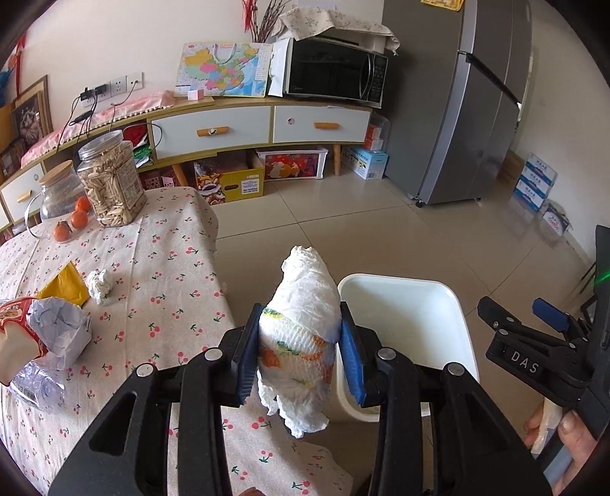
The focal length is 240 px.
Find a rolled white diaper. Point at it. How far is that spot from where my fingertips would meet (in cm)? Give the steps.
Where the fingertips would meet: pixel (300, 313), depth ~ 13.1 cm
Rolled white diaper: pixel (301, 328), depth ~ 8.8 cm
Forward = object depth - fingertip depth = 8.8 - 13.1 = -4.3 cm
Right of the fingertips ~ 0.1 cm
Down from the fingertips ~ -0.5 cm
Total distance = sqrt(forward**2 + right**2 + down**2) = sqrt((-4.3)**2 + 0.1**2 + (-0.5)**2) = 4.3 cm
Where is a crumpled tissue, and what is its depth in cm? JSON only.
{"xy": [100, 284], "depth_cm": 20.8}
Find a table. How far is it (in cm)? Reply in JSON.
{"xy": [164, 267], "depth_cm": 27.1}
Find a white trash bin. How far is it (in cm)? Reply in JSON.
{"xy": [454, 301], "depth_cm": 33.7}
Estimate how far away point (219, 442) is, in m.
0.04
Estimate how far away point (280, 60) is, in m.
0.69
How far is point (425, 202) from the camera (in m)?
1.02
